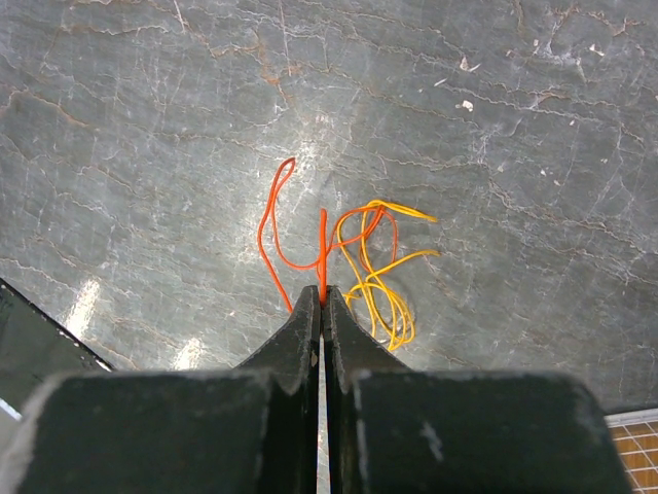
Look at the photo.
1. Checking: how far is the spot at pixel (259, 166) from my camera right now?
Approx. 0.300 m.
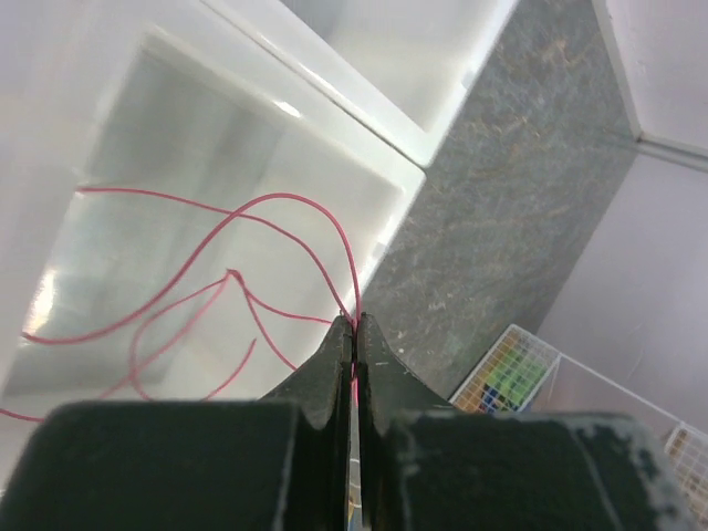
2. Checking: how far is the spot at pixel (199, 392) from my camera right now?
Approx. 0.211 m.
